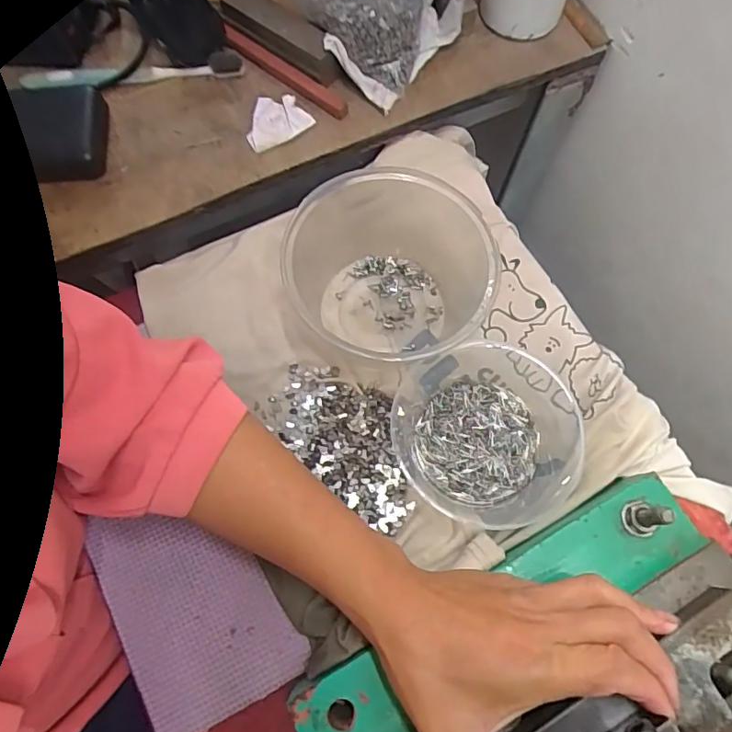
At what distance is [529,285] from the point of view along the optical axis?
435mm

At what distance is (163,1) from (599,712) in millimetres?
604

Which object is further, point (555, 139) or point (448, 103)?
point (555, 139)

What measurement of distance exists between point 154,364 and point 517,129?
43.8 centimetres

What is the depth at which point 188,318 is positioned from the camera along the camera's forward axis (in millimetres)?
407

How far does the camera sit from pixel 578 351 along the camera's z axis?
0.412 metres

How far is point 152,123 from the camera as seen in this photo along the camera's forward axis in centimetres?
43.9

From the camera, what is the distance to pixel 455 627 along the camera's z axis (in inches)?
9.99

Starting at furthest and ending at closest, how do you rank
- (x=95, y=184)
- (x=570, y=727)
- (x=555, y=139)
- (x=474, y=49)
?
(x=555, y=139)
(x=474, y=49)
(x=95, y=184)
(x=570, y=727)

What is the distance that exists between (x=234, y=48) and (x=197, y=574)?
0.418 meters

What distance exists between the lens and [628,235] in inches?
25.09

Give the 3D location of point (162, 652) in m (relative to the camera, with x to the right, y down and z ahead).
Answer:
(-0.131, 0.184, 0.346)

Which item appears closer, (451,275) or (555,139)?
(451,275)

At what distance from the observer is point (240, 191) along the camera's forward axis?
16.58 inches

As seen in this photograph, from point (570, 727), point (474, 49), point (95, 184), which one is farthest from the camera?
point (474, 49)

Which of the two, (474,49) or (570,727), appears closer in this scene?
(570,727)

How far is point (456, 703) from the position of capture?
9.48 inches

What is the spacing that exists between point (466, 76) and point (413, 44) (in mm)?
52

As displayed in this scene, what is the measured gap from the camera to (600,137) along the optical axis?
54.8 centimetres

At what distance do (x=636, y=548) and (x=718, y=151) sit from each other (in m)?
0.420

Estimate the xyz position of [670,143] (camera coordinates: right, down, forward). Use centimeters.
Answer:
(30.9, -22.5, 53.3)

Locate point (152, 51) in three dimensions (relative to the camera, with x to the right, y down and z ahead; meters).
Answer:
(-0.180, -0.265, 0.449)

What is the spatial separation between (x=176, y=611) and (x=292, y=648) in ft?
0.265
